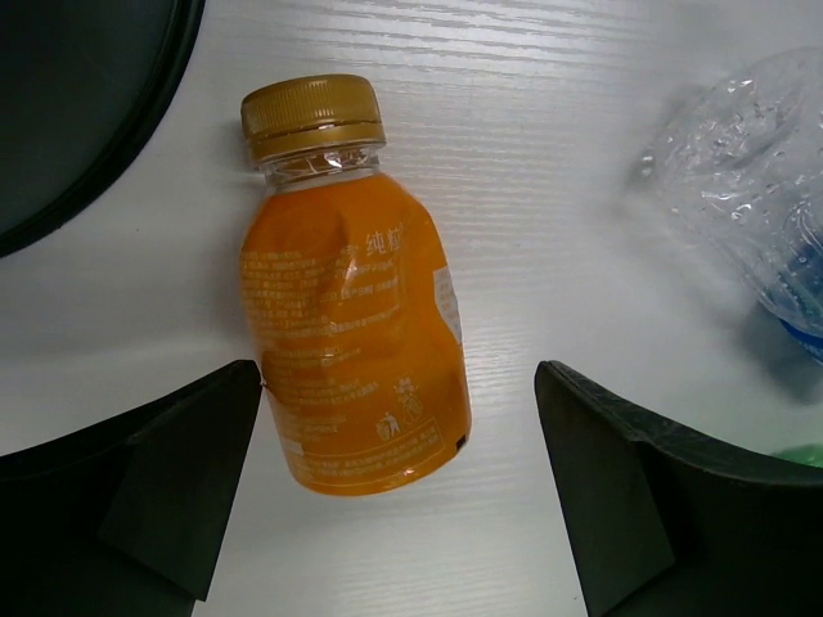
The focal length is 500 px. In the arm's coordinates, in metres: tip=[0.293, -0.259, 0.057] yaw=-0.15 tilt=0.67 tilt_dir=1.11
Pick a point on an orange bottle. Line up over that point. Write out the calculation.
Orange bottle: at (350, 298)
Spot straight below the gripper: (395, 370)
Gap right in the picture ≈ -0.014 m
Gap up in the picture ≈ 0.024 m
Picture right, in the arm's axes = (cos(yaw), sin(yaw)) = (cos(-0.15), sin(-0.15)) = (0.989, -0.149)
Picture up, in the arm's axes = (-sin(yaw), cos(yaw)) = (0.149, 0.989)
Move = gap right * picture right + gap up * picture up = -0.014 * (0.989, -0.149) + 0.024 * (0.149, 0.989) = (-0.010, 0.026) m
Goal = tip + move = (0.293, -0.259) + (-0.010, 0.026) = (0.283, -0.233) m
Distance to move = sqrt((-0.010)^2 + 0.026^2) = 0.028 m
Lined up before moving (within 0.02 m)? 0.028 >= 0.02, so no
